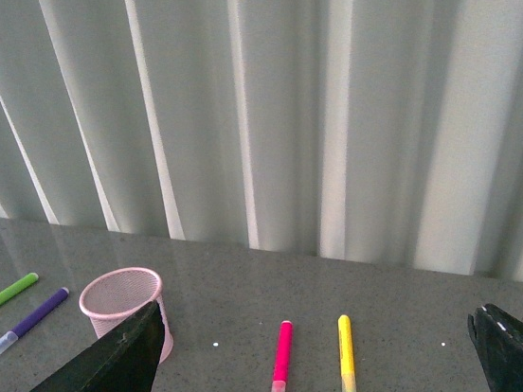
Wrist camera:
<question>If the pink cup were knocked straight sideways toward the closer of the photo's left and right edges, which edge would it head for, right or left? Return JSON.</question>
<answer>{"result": "left"}</answer>
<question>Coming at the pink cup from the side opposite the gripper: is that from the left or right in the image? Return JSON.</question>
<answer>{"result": "left"}</answer>
